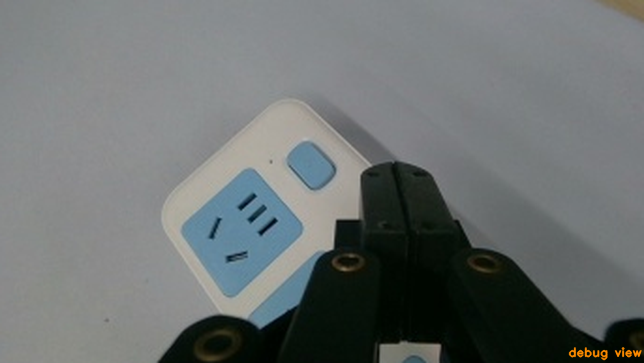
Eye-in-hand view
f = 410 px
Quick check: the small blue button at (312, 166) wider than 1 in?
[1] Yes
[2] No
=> [2]
